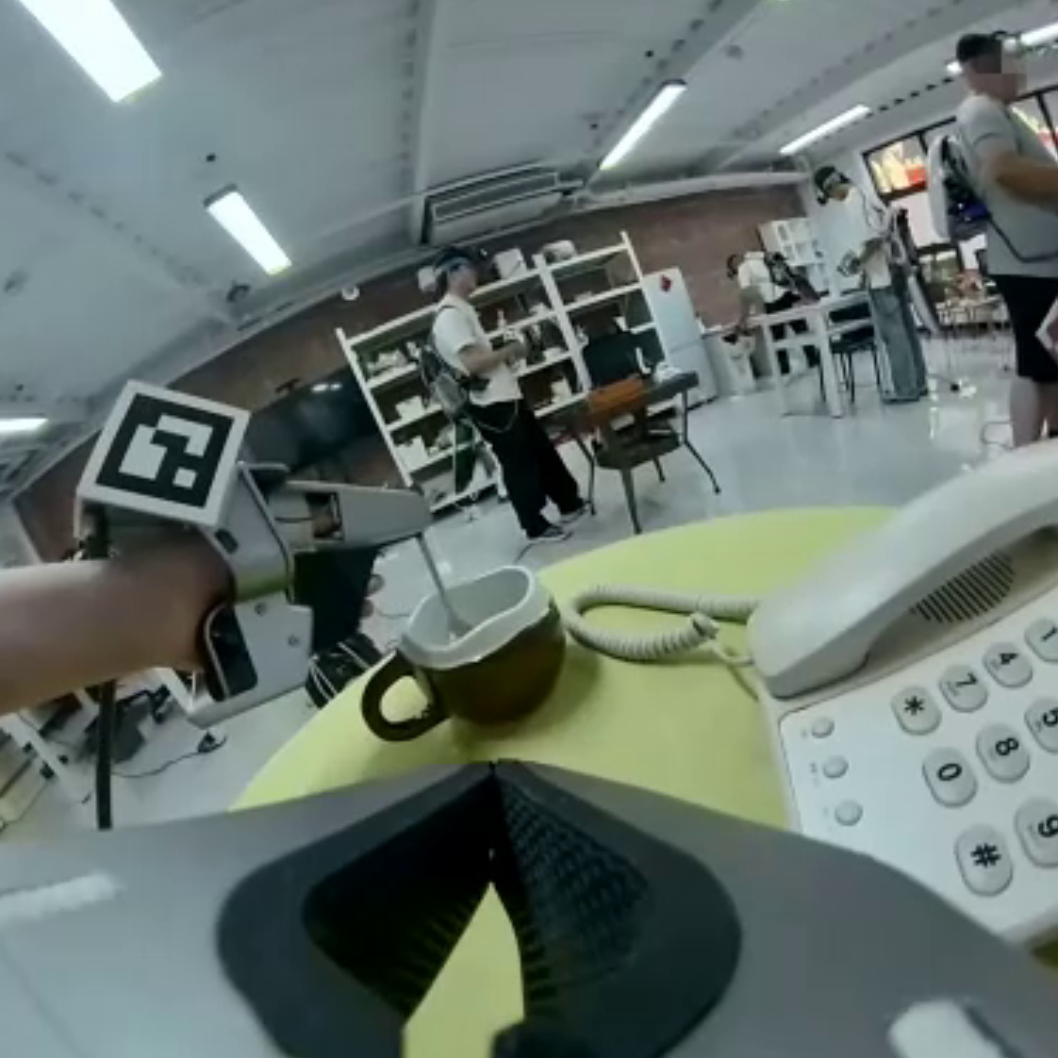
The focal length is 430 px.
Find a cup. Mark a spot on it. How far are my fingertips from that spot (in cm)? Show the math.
Where the fingertips would meet: at (468, 755), depth: about 10.7 cm
Cup: at (493, 674), depth: about 22.4 cm
Forward = object depth - fingertip depth = 22.4 - 10.7 = 11.7 cm
Right of the fingertips: about 0.6 cm
Down from the fingertips: about 1.1 cm
Straight-line distance = sqrt(forward^2 + right^2 + down^2) = sqrt(11.7^2 + 0.6^2 + 1.1^2) = 11.8 cm
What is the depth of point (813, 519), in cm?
27.9
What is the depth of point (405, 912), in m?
0.070
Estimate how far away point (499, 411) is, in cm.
209.9
